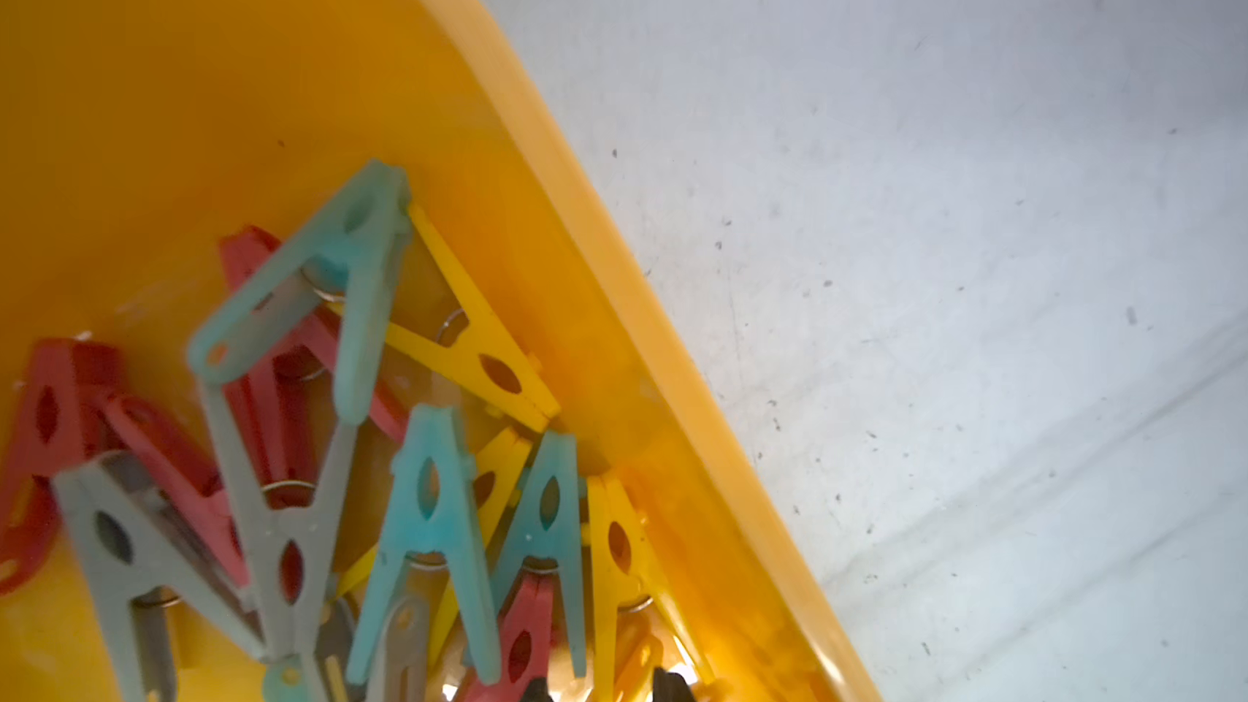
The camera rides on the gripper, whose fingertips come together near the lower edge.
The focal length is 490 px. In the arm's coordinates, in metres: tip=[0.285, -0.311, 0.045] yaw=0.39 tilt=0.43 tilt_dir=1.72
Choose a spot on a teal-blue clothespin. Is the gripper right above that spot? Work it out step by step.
Teal-blue clothespin: pixel (542, 534)
Where the gripper would land: (578, 631)
Error right in the picture ~ -0.008 m
Error up in the picture ~ 0.022 m
Picture right, in the arm's axes = (cos(yaw), sin(yaw)) = (cos(0.39), sin(0.39)) = (0.925, 0.380)
Picture up, in the arm's axes = (-sin(yaw), cos(yaw)) = (-0.380, 0.925)
Move = error right * picture right + error up * picture up = -0.008 * (0.925, 0.380) + 0.022 * (-0.380, 0.925) = (-0.016, 0.017) m
Goal = tip + move = (0.285, -0.311) + (-0.016, 0.017) = (0.269, -0.294) m
Length of the move = sqrt((-0.016)**2 + 0.017**2) = 0.023 m
Lined up (within 0.02 m)? 0.023 >= 0.02, so no
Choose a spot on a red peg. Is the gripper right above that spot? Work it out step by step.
Red peg: pixel (60, 434)
Where the gripper would land: (578, 631)
Error right in the picture ~ -0.112 m
Error up in the picture ~ 0.047 m
Picture right, in the arm's axes = (cos(yaw), sin(yaw)) = (cos(0.39), sin(0.39)) = (0.925, 0.380)
Picture up, in the arm's axes = (-sin(yaw), cos(yaw)) = (-0.380, 0.925)
Move = error right * picture right + error up * picture up = -0.112 * (0.925, 0.380) + 0.047 * (-0.380, 0.925) = (-0.121, 0.001) m
Goal = tip + move = (0.285, -0.311) + (-0.121, 0.001) = (0.164, -0.310) m
Length of the move = sqrt((-0.121)**2 + 0.001**2) = 0.121 m
Lined up (within 0.02 m)? 0.121 >= 0.02, so no
